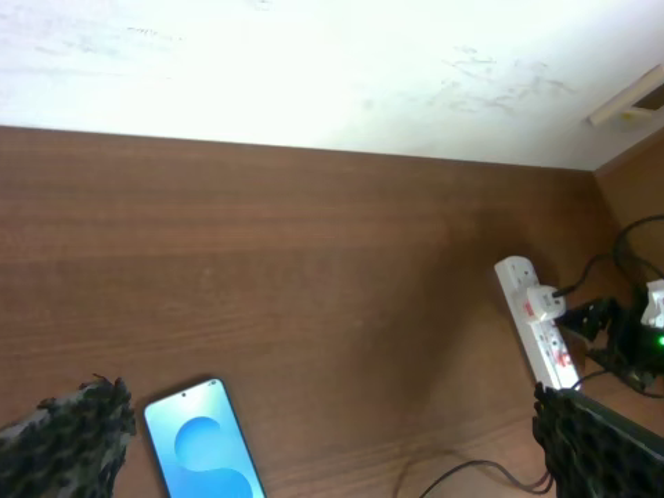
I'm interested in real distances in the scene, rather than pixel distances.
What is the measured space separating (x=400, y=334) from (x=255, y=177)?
26.5 cm

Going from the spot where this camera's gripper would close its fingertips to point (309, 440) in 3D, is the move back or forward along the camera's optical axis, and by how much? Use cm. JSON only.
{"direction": "forward", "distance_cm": 35.6}

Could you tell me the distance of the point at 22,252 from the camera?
1.355 ft

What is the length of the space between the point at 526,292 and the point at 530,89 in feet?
0.938

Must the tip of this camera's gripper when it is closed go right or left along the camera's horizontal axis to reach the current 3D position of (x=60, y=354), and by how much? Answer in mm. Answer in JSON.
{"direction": "left", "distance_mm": 236}

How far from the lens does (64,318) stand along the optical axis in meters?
0.405

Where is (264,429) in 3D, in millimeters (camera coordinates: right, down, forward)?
(-65, 176, 437)

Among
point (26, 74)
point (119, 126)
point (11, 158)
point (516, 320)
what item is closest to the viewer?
point (26, 74)

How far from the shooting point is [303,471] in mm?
436

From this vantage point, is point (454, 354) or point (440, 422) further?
point (454, 354)

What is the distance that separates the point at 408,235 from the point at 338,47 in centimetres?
27.3

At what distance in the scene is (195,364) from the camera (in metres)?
0.436

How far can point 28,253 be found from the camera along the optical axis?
0.415 meters

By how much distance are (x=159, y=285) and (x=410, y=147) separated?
0.421 meters

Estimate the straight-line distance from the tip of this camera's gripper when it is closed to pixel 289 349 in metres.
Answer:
0.399

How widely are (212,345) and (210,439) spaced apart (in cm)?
8.9

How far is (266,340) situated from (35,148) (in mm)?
306

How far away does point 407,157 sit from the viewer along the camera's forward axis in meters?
0.706

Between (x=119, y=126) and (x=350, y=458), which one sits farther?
(x=119, y=126)

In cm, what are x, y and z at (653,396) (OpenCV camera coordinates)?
(53.0, 24.3, 71.9)

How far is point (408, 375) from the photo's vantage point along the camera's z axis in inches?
21.04

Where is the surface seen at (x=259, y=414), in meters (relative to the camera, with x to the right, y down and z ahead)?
(-0.071, 0.163, 0.442)

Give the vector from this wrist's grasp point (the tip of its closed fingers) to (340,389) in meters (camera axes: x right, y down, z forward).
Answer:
(0.009, 0.120, 0.394)

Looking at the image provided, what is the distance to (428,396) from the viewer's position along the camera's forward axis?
533mm

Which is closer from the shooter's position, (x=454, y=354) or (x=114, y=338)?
(x=114, y=338)

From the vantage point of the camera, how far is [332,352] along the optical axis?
50.5cm

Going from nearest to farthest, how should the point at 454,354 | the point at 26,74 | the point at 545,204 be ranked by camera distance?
the point at 26,74 < the point at 454,354 < the point at 545,204
